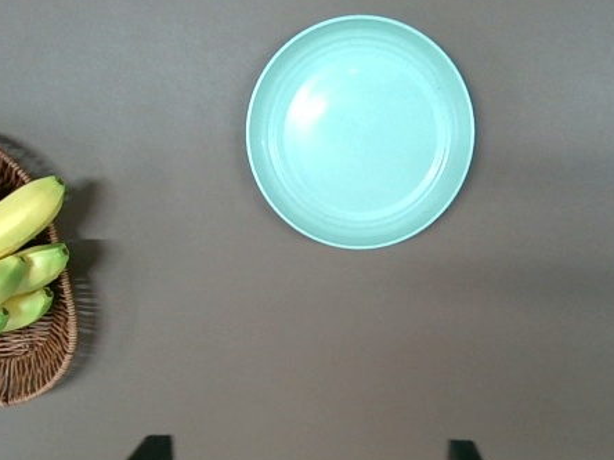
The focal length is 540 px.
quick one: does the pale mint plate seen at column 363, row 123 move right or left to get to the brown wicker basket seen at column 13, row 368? left
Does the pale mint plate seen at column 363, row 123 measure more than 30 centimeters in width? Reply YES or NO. NO
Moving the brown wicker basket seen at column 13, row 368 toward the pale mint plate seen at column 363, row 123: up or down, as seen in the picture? up
